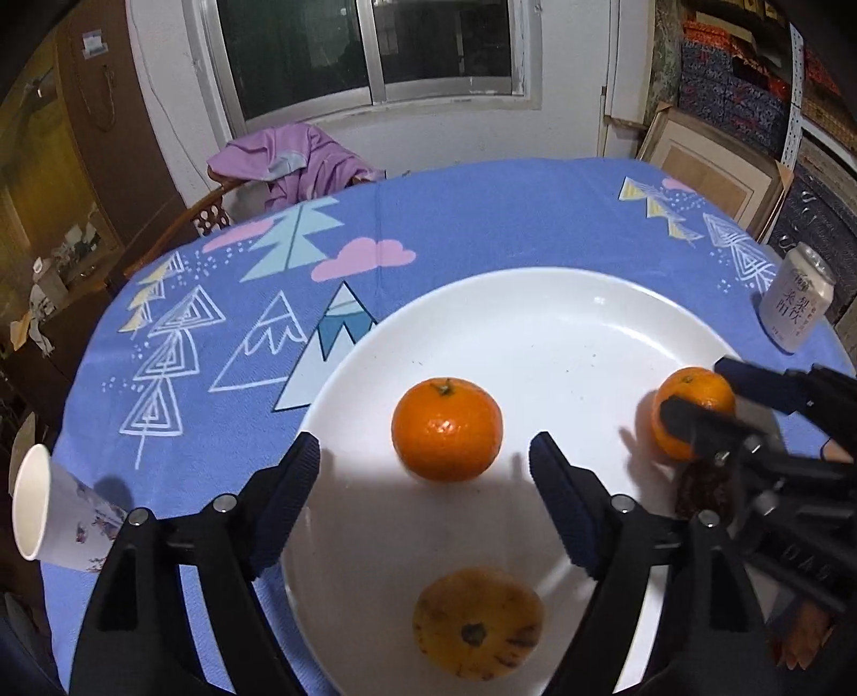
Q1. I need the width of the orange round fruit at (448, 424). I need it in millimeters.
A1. To fit around the orange round fruit at (448, 424), the fingers should spread 45 mm.

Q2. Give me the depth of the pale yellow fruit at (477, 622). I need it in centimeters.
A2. The estimated depth of the pale yellow fruit at (477, 622) from the camera is 7.7 cm.

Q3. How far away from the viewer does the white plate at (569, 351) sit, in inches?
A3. Measured from the camera, the white plate at (569, 351) is 7.1 in away.

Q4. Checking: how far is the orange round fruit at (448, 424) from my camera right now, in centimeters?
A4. From the viewpoint of this photo, the orange round fruit at (448, 424) is 11.9 cm away.

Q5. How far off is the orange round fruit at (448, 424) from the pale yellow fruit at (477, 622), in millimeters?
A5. The direct distance between the pale yellow fruit at (477, 622) and the orange round fruit at (448, 424) works out to 73 mm.

